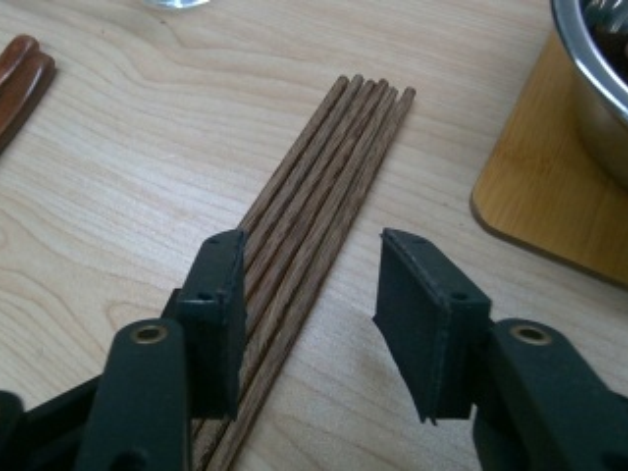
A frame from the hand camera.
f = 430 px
(1) Could you estimate how far the chopsticks at (x=307, y=226) is from the camera? (in centimeters) Just the number.
Solution: 15
(2) Could you estimate how far the surface at (x=32, y=309) is from the camera? (in centimeters) Just the number.
Solution: 14
(3) Could you estimate how far the surface at (x=428, y=452) is from the camera? (in centimeters) Just the number.
Solution: 12
